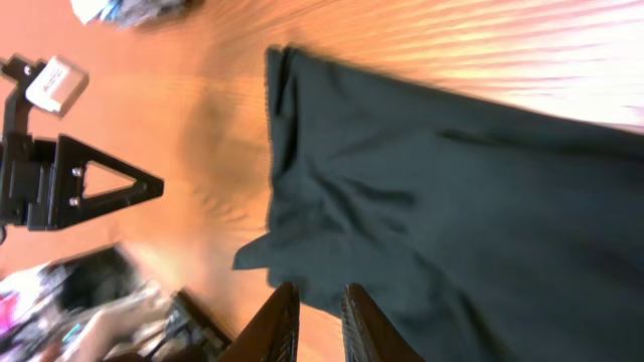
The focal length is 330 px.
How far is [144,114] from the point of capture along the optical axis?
0.611 metres

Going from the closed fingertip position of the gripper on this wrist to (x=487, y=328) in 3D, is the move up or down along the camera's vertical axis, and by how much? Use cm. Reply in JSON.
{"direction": "down", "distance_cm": 6.5}

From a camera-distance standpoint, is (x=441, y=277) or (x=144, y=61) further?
(x=144, y=61)

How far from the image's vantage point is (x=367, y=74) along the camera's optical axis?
0.262 m

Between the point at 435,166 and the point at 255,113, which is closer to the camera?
the point at 435,166

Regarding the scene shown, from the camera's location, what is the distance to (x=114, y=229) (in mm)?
856

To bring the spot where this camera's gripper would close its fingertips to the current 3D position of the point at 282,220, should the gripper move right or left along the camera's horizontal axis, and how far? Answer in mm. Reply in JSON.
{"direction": "left", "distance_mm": 39}

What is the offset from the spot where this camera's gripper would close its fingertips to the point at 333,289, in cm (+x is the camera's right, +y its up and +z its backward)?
(1.4, -7.0, -21.8)

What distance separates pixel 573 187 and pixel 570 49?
7.5 cm

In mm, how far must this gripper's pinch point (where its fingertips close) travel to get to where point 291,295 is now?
10

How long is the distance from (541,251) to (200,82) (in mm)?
431

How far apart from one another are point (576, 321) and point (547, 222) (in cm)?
5.7

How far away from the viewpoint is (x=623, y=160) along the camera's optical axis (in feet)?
0.540

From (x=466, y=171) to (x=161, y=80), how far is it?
20.00 inches

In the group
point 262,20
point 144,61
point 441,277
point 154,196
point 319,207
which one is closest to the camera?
point 441,277

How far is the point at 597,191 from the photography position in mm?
173

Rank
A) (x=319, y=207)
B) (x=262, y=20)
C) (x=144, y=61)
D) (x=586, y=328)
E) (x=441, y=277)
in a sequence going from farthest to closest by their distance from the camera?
(x=144, y=61) → (x=262, y=20) → (x=319, y=207) → (x=441, y=277) → (x=586, y=328)

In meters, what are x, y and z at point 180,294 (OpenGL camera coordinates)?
(-0.251, -0.207, -0.587)

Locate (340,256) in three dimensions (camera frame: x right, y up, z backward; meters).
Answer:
(0.019, -0.070, -0.297)

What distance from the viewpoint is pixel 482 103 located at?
0.207 m

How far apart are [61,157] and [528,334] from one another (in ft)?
1.066

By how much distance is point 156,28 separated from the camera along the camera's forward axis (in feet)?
1.740

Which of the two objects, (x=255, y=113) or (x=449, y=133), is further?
(x=255, y=113)

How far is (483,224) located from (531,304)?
54 mm

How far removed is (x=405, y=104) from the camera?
244 mm

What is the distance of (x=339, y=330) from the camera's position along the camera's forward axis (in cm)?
32.2

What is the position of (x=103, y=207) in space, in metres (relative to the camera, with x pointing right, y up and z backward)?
(-0.161, -0.021, -0.241)
